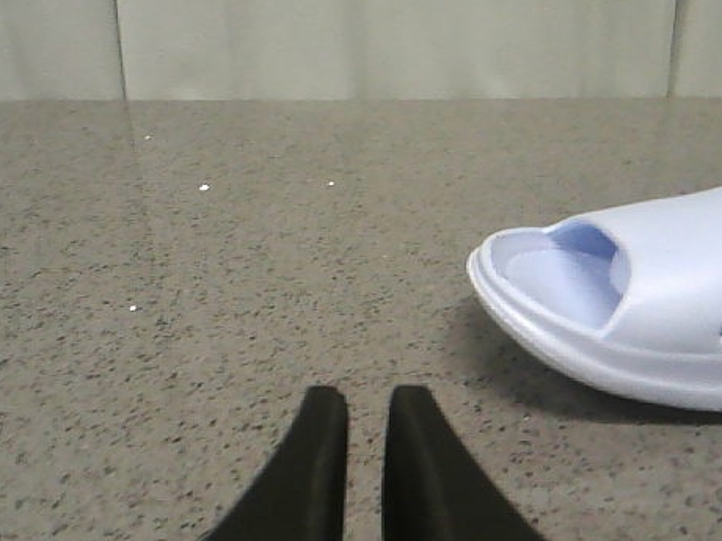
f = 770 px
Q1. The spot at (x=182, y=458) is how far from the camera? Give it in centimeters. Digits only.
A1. 24.2

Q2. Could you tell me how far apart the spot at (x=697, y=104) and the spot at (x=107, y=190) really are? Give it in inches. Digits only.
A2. 17.5

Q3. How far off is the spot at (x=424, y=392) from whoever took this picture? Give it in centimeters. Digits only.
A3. 11.3

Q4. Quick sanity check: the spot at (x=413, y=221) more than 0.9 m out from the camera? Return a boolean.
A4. false

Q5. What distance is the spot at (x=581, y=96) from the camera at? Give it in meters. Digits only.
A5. 0.616

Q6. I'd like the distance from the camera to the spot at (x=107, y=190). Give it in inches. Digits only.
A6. 17.3

